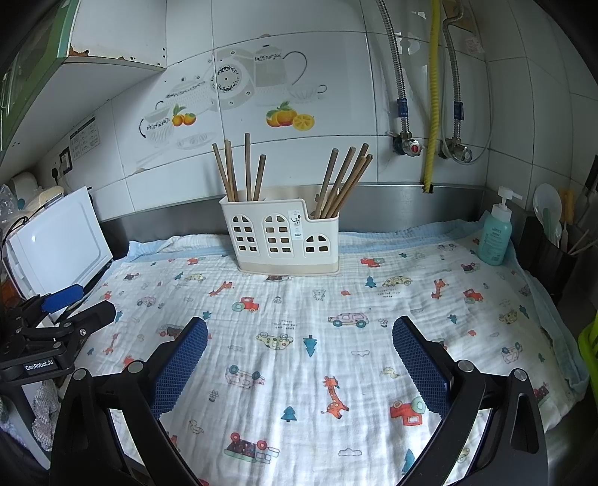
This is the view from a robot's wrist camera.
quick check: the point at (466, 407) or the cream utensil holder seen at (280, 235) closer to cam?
The closer one is the point at (466, 407).
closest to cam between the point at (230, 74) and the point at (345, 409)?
The point at (345, 409) is nearer the lens.
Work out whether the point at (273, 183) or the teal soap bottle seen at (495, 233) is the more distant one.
My answer is the point at (273, 183).
